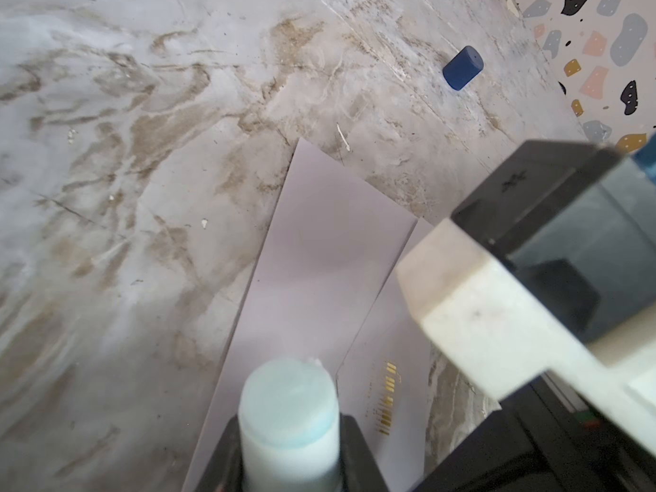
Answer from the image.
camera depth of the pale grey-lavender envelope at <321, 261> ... 16.5 cm
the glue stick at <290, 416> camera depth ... 6.6 cm
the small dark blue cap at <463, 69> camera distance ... 31.0 cm
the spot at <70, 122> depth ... 11.9 cm
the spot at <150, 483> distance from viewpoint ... 9.7 cm
